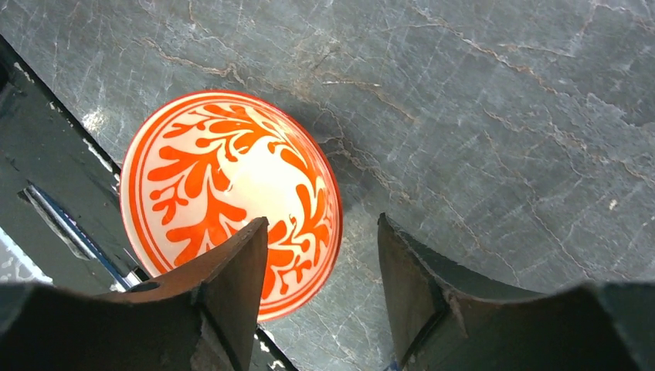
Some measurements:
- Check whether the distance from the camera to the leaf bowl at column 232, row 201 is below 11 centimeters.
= No.
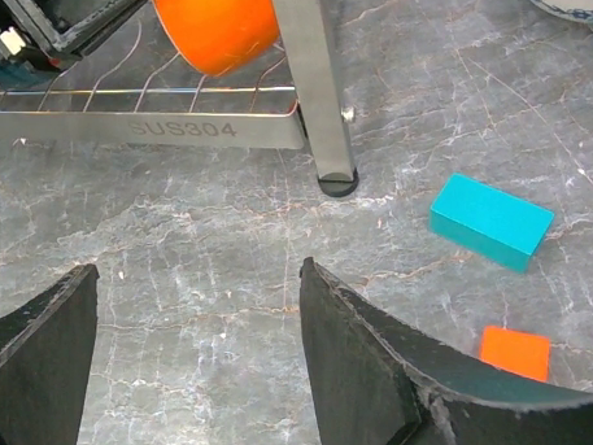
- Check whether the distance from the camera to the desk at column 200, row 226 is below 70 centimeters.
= Yes.
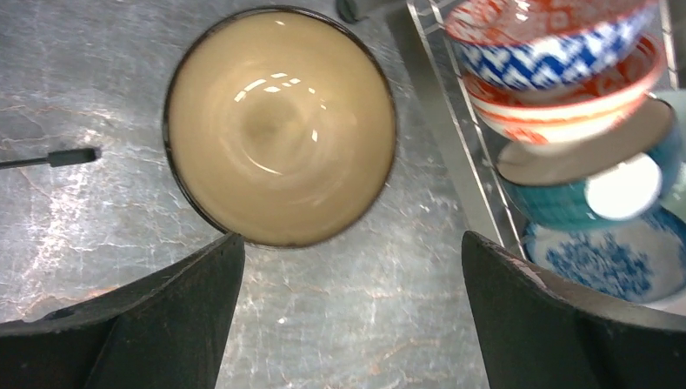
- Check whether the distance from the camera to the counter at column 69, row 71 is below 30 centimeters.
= Yes.
